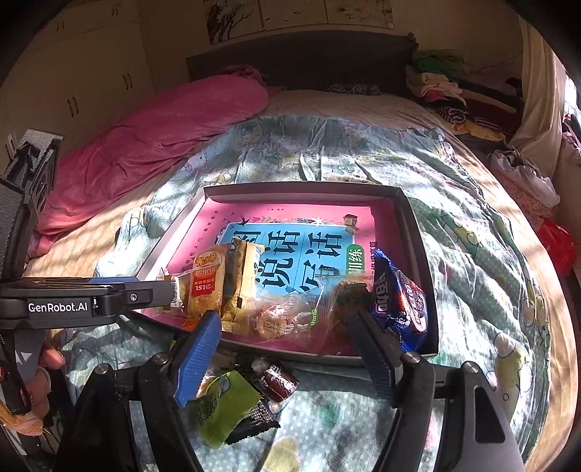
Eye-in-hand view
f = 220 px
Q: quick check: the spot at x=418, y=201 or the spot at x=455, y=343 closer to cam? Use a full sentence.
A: Of the spot at x=418, y=201 and the spot at x=455, y=343, the camera is closer to the spot at x=455, y=343.
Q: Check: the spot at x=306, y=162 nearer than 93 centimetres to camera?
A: yes
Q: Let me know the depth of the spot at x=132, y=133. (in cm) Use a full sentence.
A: The spot at x=132, y=133 has a depth from the camera of 48.7 centimetres.
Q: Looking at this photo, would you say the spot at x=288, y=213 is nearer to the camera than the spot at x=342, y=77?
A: yes
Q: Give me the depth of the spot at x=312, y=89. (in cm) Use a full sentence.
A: Seen from the camera, the spot at x=312, y=89 lies at a depth of 150.8 centimetres.
